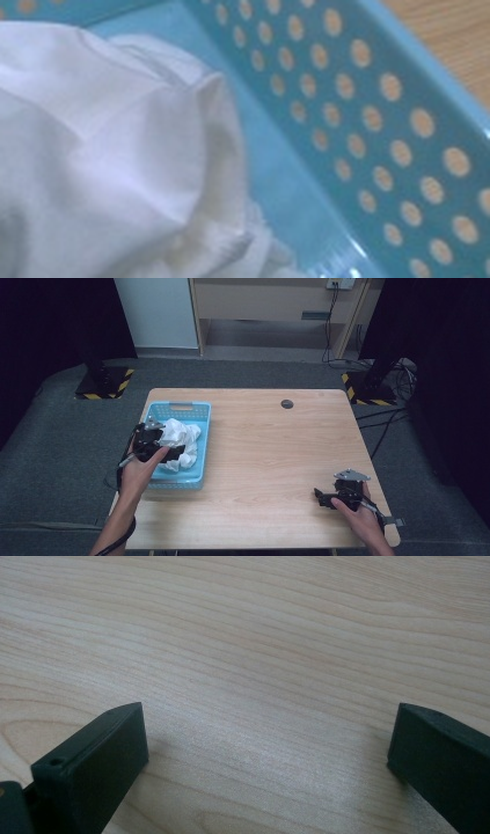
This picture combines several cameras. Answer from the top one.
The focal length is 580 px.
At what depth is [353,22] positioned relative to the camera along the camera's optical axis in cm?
18.9

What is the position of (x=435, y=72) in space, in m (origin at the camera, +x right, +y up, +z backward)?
(0.052, 0.018, -0.170)

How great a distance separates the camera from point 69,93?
0.152 m

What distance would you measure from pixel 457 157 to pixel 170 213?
8.8cm

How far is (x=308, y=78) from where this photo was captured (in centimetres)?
22.1

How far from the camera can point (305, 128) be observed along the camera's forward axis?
23.3 centimetres

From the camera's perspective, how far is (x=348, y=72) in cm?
20.0

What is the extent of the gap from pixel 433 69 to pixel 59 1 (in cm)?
16.7

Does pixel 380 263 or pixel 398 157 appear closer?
pixel 398 157

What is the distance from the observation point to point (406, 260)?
0.206 meters

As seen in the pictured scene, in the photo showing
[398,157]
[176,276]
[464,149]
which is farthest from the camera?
[398,157]

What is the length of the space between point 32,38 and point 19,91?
17 mm

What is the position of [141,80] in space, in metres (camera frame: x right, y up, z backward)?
(-0.028, 0.016, -0.157)

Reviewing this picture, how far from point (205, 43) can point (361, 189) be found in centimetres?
10.7

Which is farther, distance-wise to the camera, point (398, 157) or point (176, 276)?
point (398, 157)

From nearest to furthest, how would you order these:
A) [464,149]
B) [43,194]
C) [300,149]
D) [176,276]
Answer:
1. [43,194]
2. [176,276]
3. [464,149]
4. [300,149]

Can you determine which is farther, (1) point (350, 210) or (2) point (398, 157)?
(1) point (350, 210)

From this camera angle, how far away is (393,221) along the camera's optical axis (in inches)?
8.09

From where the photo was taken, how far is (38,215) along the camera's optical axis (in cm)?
10.5

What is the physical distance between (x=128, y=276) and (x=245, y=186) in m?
0.038

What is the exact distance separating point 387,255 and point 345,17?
86mm

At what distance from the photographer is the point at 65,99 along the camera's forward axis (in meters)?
0.151

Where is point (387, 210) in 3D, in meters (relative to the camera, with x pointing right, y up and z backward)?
(0.048, -0.025, -0.206)
